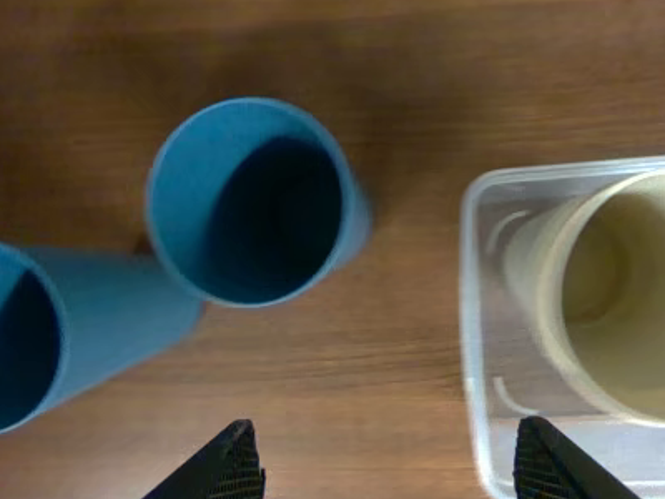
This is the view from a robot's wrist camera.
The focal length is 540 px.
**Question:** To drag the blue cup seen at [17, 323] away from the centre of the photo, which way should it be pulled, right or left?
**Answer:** Left.

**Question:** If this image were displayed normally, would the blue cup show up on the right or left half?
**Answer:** Left.

